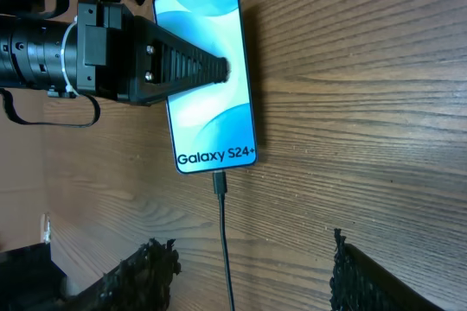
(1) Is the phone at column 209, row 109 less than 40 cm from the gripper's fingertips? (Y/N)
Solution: Y
